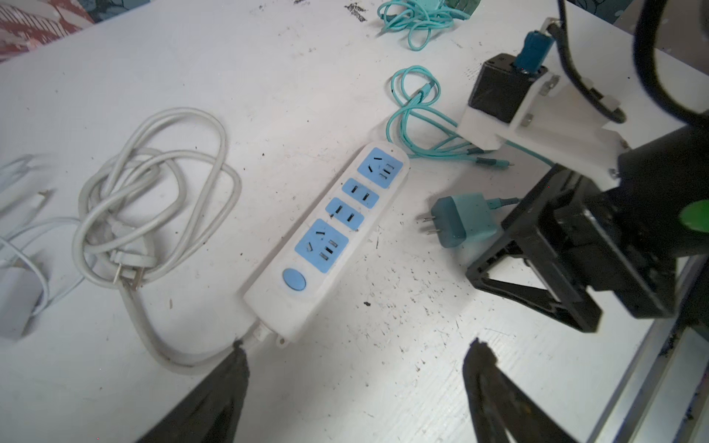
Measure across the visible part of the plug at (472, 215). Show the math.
Real size ~ 4.2 cm
Opposite edges: (467, 193), (478, 240)
Size in pixels = sqrt((478 - 467)**2 + (240 - 193)**2) = 48 px
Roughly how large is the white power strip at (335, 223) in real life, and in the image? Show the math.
Real size ~ 18.8 cm
Opposite edges: (265, 325), (391, 144)
Size in pixels = sqrt((391 - 265)**2 + (325 - 144)**2) = 221 px
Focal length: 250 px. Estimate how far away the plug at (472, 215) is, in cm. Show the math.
Depth = focal length * real size / size in pixels = 250 * 4.2 / 48 = 21.9 cm
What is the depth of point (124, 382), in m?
0.19
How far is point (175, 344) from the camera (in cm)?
20.4
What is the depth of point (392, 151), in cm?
24.7
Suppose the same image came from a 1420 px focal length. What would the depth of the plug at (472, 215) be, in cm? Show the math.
Depth = focal length * real size / size in pixels = 1420 * 4.2 / 48 = 124.2 cm
